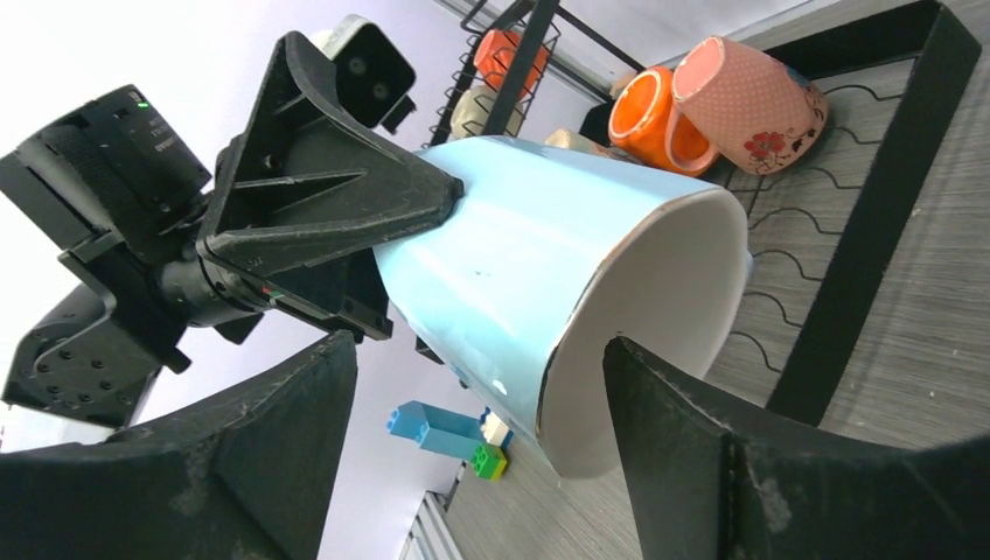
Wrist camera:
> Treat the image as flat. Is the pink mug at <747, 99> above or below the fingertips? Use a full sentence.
In the image, the pink mug at <747, 99> is above the fingertips.
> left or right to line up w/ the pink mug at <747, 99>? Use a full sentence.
From the hand's current position, the pink mug at <747, 99> is to the right.
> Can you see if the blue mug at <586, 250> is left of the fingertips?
nope
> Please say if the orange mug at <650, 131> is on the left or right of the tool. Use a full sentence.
Measured against the claw, the orange mug at <650, 131> lies right.
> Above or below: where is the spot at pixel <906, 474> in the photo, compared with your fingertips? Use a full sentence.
In the photo, the spot at pixel <906, 474> is below the fingertips.
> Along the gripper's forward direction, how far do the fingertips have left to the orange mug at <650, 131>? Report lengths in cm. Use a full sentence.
The along-axis distance from the fingertips to the orange mug at <650, 131> works out to 31.9cm.
